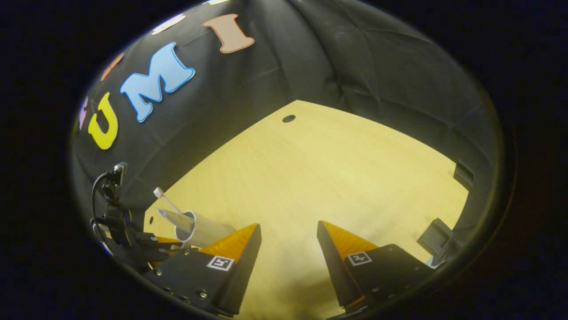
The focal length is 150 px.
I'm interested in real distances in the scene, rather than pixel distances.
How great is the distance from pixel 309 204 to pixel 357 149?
7.01 inches

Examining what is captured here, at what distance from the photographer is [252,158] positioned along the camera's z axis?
442mm

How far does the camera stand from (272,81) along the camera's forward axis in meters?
0.521

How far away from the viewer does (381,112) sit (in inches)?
17.35

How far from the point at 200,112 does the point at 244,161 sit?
320 mm

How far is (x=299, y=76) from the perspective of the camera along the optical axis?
0.526 m

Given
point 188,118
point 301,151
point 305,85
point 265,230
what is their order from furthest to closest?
1. point 305,85
2. point 188,118
3. point 301,151
4. point 265,230

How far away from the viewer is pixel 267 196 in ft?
1.026

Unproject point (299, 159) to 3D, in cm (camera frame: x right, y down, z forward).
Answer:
(4.9, -3.9, 35.0)

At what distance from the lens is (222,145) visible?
0.627m

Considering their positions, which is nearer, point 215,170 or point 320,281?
point 320,281

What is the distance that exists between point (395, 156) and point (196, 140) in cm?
70.0

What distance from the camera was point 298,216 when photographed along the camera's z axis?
251 millimetres

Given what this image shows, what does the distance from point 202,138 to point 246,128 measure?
20.8 cm

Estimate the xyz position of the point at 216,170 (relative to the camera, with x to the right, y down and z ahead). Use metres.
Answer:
(-0.229, -0.013, 0.495)

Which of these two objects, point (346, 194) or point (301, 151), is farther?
point (301, 151)

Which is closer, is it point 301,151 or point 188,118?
point 301,151

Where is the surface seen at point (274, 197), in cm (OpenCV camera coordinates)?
(-1.1, 5.4, 30.3)

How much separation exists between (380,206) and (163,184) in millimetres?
898

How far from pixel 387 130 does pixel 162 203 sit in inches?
36.97

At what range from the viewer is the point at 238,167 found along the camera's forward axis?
440 mm

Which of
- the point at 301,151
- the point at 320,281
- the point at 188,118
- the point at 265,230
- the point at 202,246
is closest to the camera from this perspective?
the point at 320,281

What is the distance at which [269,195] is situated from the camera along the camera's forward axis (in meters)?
0.312
